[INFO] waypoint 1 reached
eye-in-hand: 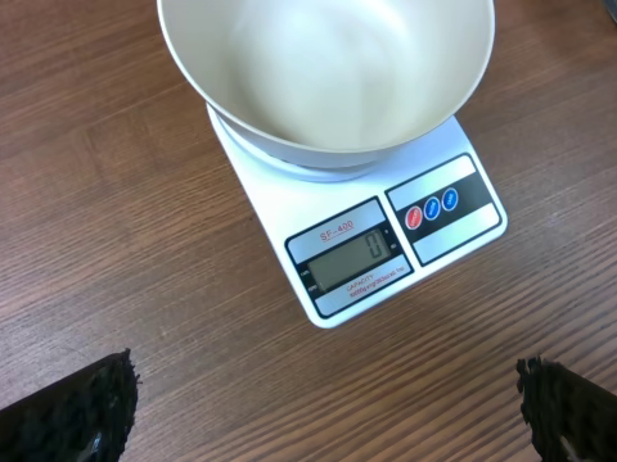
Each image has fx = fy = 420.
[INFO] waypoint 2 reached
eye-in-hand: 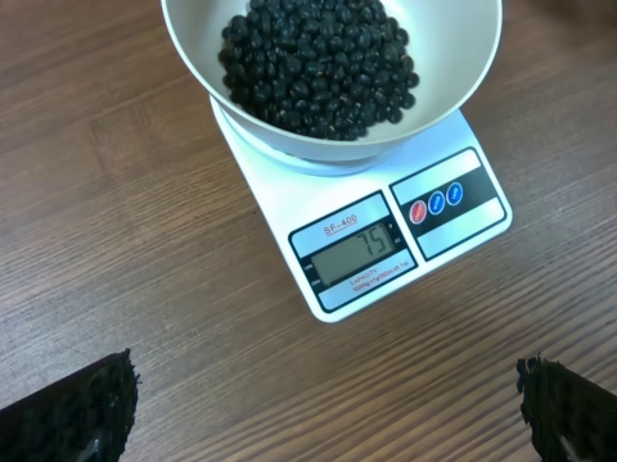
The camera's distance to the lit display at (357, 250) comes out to 26 cm.
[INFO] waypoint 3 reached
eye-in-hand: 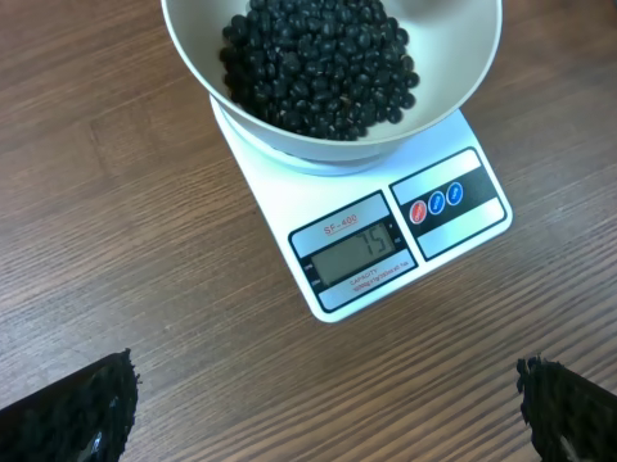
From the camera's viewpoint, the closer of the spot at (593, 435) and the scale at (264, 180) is the spot at (593, 435).
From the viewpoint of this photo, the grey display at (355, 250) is 26 cm away.
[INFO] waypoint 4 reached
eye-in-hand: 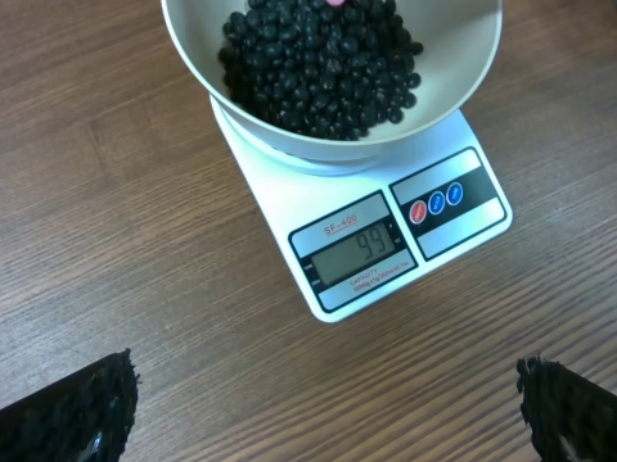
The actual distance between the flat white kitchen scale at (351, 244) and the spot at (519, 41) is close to 22 cm.
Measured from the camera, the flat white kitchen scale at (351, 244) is 26 cm away.
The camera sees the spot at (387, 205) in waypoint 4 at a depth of 27 cm.
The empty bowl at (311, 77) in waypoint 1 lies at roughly 26 cm from the camera.
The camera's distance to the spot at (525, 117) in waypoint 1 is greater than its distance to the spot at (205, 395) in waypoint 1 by 5 cm.
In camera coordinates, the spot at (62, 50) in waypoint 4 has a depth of 30 cm.
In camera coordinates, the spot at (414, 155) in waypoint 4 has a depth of 27 cm.
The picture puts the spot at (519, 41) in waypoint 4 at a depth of 32 cm.
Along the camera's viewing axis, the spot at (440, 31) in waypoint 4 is 25 cm out.
